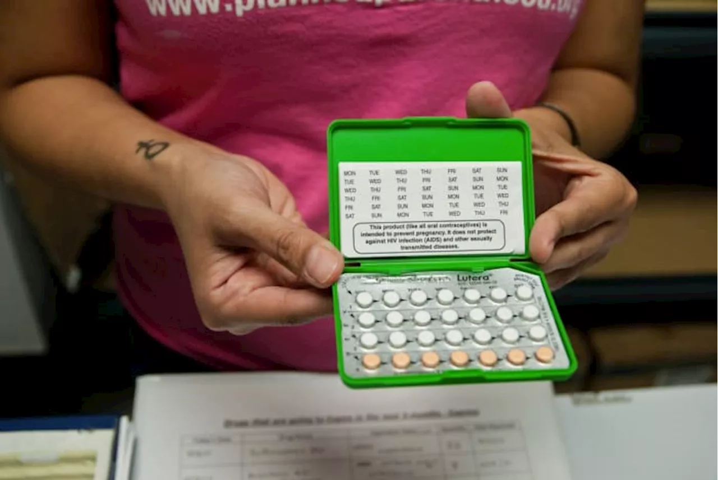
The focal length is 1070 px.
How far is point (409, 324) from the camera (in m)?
0.441
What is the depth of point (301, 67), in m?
0.504
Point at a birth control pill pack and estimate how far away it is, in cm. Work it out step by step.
Position in the image: (440, 255)
Edge pixels: (400, 120), (474, 380)
Size in the image = √((474 - 400)² + (380 - 120)²) = 270 px
Physical size ≈ 11.5 cm
Depth = focal length · physical size / size in the image = 1070 · 11.5 / 270 = 45.6 cm
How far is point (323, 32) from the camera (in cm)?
49.4
